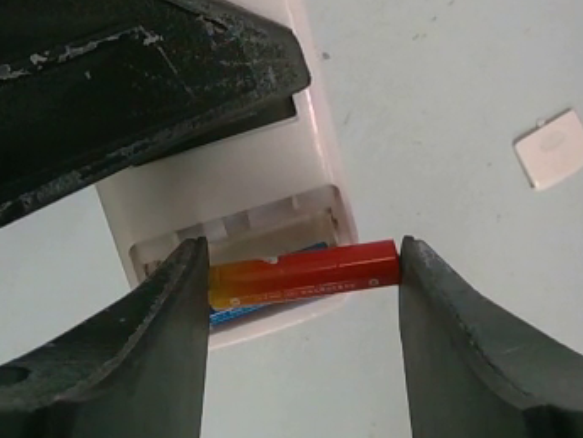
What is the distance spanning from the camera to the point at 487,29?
383 mm

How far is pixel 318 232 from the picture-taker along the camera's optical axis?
0.506 feet

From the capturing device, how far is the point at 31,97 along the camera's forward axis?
0.388 feet

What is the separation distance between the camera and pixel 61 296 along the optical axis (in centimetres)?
33.8

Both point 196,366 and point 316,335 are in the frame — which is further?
point 316,335

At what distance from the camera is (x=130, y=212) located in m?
0.147

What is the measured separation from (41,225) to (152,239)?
20.5cm

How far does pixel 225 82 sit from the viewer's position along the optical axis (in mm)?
127

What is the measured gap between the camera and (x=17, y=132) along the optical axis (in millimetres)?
120

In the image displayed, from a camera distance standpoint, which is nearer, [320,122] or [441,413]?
[441,413]

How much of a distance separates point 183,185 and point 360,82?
0.240m

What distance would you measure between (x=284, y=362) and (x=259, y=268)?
23.9cm

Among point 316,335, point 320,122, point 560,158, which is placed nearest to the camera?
point 320,122

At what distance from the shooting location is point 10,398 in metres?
0.066

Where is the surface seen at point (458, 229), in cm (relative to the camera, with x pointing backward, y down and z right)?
(-39.1, 0.6, 9.9)

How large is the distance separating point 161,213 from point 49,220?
0.207m

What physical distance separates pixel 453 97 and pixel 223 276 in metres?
0.275

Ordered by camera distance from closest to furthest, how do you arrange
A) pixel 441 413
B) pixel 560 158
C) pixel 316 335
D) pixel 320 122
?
pixel 441 413 → pixel 320 122 → pixel 316 335 → pixel 560 158

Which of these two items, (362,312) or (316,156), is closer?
(316,156)

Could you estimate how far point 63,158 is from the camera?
124mm

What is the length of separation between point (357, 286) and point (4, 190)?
73 millimetres

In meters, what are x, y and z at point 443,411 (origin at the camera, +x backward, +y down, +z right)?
(-0.099, 0.029, 0.023)

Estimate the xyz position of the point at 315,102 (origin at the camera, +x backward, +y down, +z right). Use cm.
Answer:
(-14.5, -2.6, 0.5)
